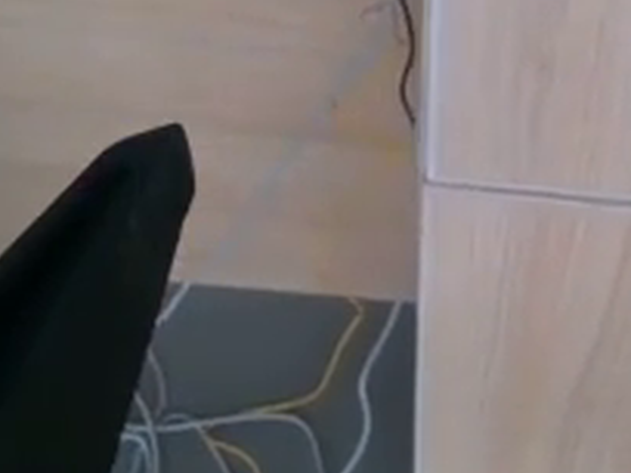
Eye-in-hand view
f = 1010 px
### What's the depth to the spot at pixel (388,338)? Use m. Format: JSON
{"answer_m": 1.27}

### What is the depth value of the spot at pixel (295,239)? Use m. Format: JSON
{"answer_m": 1.25}

### How far apart, point to point, are the spot at pixel (295,239) and the spot at pixel (388,338)? Use m. Format: JSON
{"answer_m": 0.17}

### Depth reading at the spot at pixel (196,329)? Use m. Format: JSON
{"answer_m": 1.33}

### How much distance separates the camera from the spot at pixel (391,329)? Use m. Format: JSON
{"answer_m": 1.28}

